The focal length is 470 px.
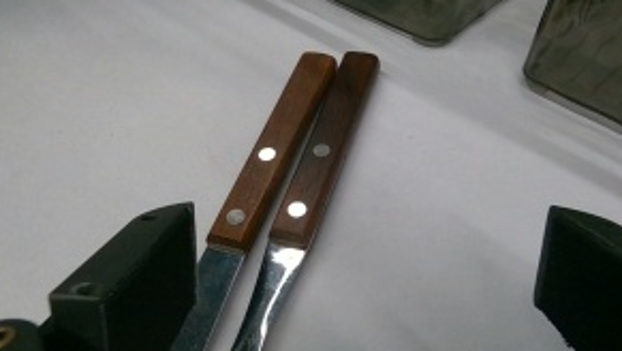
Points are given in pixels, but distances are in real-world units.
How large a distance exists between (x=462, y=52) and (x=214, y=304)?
6.15 inches

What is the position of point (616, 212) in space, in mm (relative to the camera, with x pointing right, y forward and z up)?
(102, 151, -12)

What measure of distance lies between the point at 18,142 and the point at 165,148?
0.207 feet

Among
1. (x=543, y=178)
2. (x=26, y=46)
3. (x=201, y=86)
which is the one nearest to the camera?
(x=543, y=178)

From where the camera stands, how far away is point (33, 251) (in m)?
0.15

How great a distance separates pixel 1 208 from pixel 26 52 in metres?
0.10

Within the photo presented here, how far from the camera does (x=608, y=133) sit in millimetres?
174

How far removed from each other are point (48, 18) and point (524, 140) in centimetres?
24.6

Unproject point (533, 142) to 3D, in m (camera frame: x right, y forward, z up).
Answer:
(0.084, 0.173, 0.012)

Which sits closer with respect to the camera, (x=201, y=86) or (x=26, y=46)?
(x=201, y=86)

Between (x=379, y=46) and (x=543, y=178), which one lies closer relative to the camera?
(x=543, y=178)

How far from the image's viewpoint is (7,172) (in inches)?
7.07

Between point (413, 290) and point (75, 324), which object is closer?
point (75, 324)

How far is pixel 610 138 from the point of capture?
0.566 feet

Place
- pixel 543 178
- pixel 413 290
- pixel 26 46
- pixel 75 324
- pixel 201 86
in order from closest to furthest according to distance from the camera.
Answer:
pixel 75 324 → pixel 413 290 → pixel 543 178 → pixel 201 86 → pixel 26 46

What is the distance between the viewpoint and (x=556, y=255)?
0.272ft

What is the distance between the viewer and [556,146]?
0.17 m

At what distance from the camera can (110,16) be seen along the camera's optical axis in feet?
0.82

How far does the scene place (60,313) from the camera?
0.06m

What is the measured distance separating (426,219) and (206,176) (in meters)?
0.08

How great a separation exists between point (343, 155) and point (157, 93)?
0.09 m

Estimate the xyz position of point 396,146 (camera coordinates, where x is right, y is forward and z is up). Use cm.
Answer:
(3.2, 17.6, 1.1)

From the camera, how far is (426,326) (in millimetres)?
129
